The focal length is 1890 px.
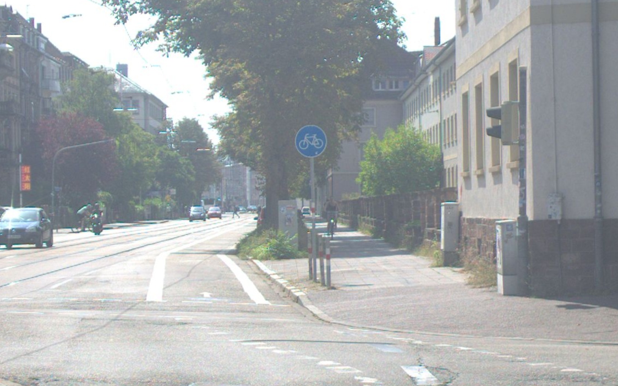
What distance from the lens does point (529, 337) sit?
2242 cm

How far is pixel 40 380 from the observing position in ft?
51.9

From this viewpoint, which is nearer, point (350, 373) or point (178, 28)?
point (350, 373)

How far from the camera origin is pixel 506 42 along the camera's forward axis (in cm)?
3263

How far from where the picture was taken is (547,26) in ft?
88.9

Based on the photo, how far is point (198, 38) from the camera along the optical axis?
230 feet

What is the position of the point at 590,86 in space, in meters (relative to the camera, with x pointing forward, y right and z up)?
(26.76, 3.99, 1.51)

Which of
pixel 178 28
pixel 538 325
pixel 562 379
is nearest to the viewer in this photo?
pixel 562 379

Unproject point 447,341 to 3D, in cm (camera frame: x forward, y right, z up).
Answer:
(2145, 158, -168)

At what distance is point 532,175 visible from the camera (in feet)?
96.0

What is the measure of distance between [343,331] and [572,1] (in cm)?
668

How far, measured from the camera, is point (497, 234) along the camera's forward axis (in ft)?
112

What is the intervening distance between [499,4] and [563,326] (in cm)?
1109

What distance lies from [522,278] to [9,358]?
11162 mm

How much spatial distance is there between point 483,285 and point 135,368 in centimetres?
1432

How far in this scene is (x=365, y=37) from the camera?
55944 mm

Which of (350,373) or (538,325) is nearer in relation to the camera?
(350,373)

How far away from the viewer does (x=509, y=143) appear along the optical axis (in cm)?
3230

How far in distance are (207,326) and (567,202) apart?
604 centimetres

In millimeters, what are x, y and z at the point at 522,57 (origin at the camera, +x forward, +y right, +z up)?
(30128, 3404, 2146)

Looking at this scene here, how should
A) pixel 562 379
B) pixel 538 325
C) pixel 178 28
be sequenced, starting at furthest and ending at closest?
pixel 178 28, pixel 538 325, pixel 562 379

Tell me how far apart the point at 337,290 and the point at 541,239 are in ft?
17.7
